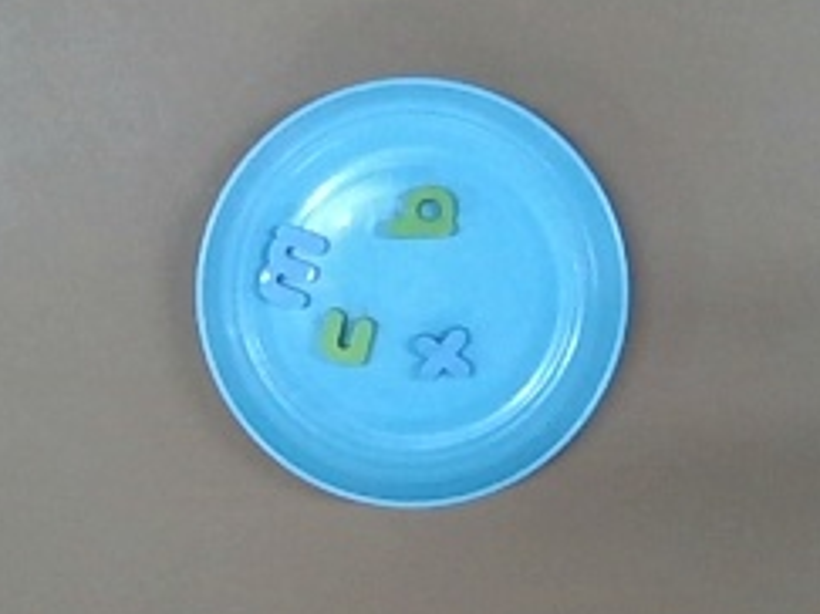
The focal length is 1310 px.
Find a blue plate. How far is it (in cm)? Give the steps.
Pixel: (413, 254)
Edge pixels: (197, 291), (625, 291)
Size in the image = 625 − 197 = 428 px
Physical size ≈ 19.9 cm
Distance = focal length × physical size / size in the image = 1310 × 19.9 / 428 = 60.9 cm
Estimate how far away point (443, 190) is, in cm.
62.0
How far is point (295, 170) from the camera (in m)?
0.615
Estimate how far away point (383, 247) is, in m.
0.622
